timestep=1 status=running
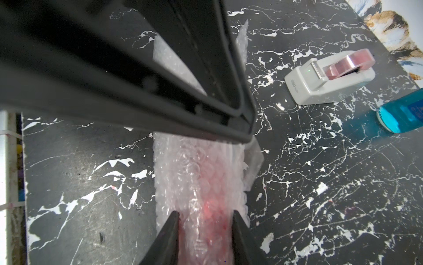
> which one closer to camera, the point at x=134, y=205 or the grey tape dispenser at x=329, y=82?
The point at x=134, y=205 and the grey tape dispenser at x=329, y=82 differ in depth, and the closer of them is the point at x=134, y=205.
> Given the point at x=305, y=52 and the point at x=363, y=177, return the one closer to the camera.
The nearer to the camera, of the point at x=305, y=52 and the point at x=363, y=177, is the point at x=363, y=177.
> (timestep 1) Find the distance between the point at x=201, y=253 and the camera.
The camera's distance to the point at x=201, y=253 comes out to 8.1 cm.
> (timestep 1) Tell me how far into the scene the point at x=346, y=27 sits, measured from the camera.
The distance from the camera to the point at x=346, y=27 is 35.3 cm.
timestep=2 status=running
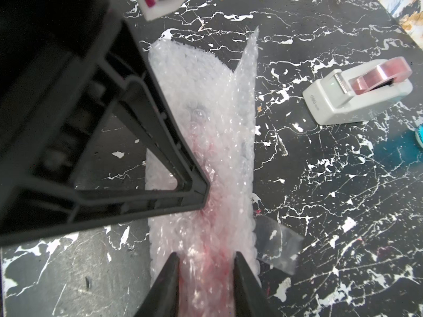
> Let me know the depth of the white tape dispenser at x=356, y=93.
Relative to the camera, the white tape dispenser at x=356, y=93 sits at a depth of 22.1 cm.
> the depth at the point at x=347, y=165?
Looking through the camera, the point at x=347, y=165 is about 22.3 cm away.
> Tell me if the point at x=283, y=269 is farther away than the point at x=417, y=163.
no
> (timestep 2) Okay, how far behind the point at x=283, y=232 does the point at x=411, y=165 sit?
The point at x=411, y=165 is farther from the camera than the point at x=283, y=232 by 8.1 cm.
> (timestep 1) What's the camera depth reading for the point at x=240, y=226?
The camera is separated from the point at x=240, y=226 by 7.9 cm.
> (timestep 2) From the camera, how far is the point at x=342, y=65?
The z-distance from the camera to the point at x=342, y=65 is 29.7 cm.
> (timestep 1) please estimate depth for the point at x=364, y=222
The range from the camera to the point at x=364, y=222 is 18.8 cm.
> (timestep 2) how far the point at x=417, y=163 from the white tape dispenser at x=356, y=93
As the crow flies, the point at x=417, y=163 to the white tape dispenser at x=356, y=93 is 14.5 cm.
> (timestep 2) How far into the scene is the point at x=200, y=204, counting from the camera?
The estimated depth of the point at x=200, y=204 from the camera is 10.1 cm.
